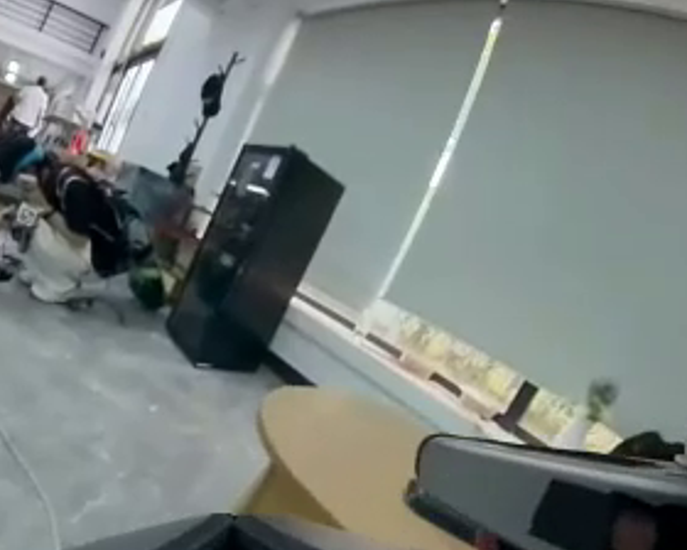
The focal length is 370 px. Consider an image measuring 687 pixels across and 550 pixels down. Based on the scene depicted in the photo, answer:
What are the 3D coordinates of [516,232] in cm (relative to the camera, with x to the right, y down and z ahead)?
(77.8, -20.0, 171.7)

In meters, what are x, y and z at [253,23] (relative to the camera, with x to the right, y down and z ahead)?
(-0.651, -2.251, 2.993)

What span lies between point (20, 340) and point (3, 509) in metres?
0.75

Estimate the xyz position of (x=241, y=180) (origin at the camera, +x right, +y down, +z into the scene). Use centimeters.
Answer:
(-44.9, -44.5, 166.5)

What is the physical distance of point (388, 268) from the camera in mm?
2008

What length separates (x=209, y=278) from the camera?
1.61 m

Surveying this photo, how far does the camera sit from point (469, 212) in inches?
72.90

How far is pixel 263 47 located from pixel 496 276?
2.50 metres

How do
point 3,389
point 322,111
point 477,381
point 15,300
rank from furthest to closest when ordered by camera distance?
point 322,111 > point 477,381 > point 15,300 > point 3,389

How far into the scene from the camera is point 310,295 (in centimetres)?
233.4

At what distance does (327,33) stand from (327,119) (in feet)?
2.73

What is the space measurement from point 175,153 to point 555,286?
312.7 centimetres

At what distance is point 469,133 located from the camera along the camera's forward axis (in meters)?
1.94

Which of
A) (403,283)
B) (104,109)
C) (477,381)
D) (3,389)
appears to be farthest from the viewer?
(104,109)

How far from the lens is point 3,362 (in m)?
0.78

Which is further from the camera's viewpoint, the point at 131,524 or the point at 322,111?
the point at 322,111

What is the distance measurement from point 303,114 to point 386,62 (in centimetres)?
67.6

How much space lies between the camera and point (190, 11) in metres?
3.85

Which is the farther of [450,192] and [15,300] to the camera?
[450,192]

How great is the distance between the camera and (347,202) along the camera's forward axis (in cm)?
226.4

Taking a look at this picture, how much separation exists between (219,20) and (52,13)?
445.7 centimetres

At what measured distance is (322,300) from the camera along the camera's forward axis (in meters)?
2.26

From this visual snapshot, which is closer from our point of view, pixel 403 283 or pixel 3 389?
pixel 3 389
